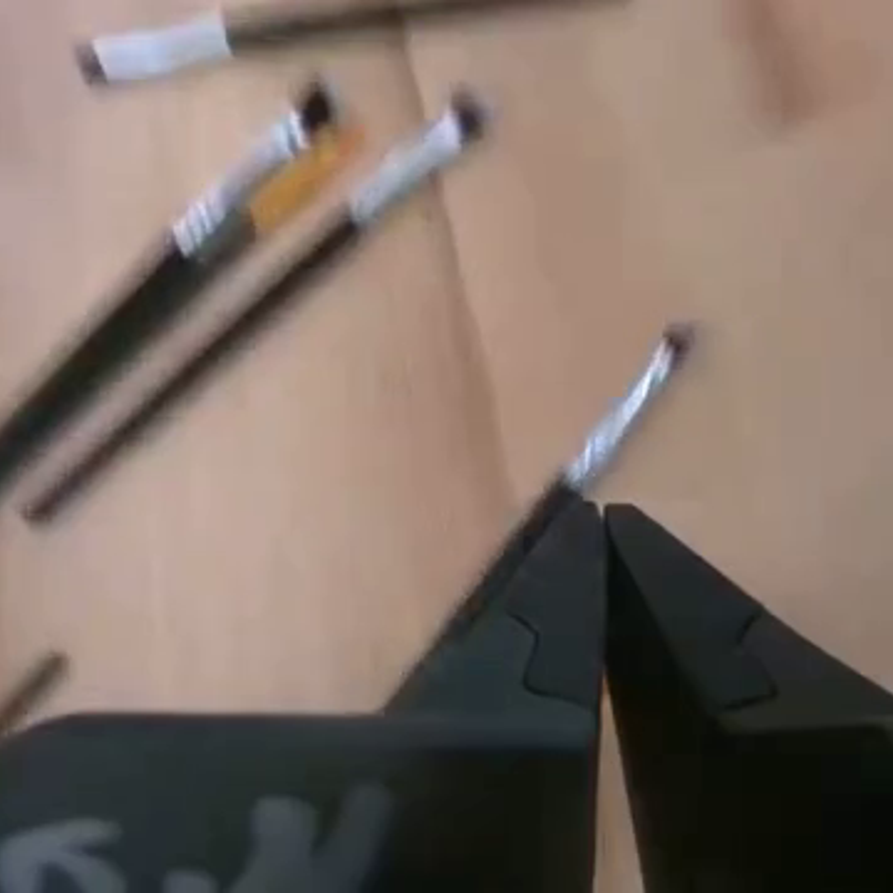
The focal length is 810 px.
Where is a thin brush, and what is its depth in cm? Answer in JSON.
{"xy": [430, 152], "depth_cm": 18.2}
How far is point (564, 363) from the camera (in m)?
0.162
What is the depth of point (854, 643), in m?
0.136
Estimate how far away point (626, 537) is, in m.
0.094
